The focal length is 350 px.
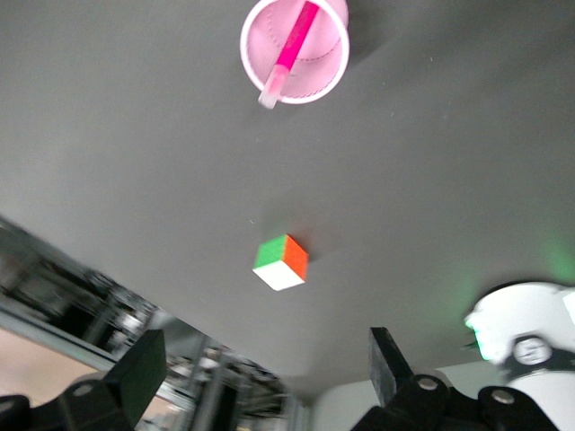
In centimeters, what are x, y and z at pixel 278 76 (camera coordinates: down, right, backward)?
(-12.4, -1.0, -30.2)

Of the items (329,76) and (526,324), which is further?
(526,324)

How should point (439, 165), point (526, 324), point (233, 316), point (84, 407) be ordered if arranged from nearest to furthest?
point (84, 407) → point (439, 165) → point (526, 324) → point (233, 316)

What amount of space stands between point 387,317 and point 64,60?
2.268 feet

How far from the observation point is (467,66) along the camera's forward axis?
1.196ft

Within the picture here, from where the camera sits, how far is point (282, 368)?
3.216 ft

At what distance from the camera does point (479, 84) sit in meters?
0.375

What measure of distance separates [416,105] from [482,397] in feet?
1.204

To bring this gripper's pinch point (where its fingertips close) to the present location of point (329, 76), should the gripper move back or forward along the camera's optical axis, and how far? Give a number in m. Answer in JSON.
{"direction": "forward", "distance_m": 0.161}

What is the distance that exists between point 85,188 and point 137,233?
11.7cm

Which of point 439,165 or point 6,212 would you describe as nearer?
point 439,165

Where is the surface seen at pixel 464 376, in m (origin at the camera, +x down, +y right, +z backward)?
(0.366, 0.404, -0.802)

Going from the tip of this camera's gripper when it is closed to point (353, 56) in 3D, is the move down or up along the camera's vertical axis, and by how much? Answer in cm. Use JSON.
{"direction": "up", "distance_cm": 23.9}

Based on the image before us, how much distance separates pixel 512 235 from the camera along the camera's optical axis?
20.35 inches

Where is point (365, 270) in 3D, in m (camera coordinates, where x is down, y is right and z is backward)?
(0.092, 0.134, -0.625)

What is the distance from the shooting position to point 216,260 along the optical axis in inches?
26.33

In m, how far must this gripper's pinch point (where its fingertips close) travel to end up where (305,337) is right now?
0.705

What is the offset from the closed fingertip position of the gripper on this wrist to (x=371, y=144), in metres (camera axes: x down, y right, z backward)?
(-0.159, 0.114, -0.281)

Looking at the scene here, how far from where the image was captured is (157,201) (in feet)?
1.893

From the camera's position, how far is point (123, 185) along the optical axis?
56.3 cm

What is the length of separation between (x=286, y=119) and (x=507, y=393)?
391 millimetres

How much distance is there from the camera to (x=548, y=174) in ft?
1.436

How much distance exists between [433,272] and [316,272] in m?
0.205

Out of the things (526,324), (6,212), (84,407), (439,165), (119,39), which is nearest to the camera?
(84,407)

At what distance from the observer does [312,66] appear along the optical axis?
368 mm

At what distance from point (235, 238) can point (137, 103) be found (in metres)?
0.267

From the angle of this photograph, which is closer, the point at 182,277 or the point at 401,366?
the point at 401,366
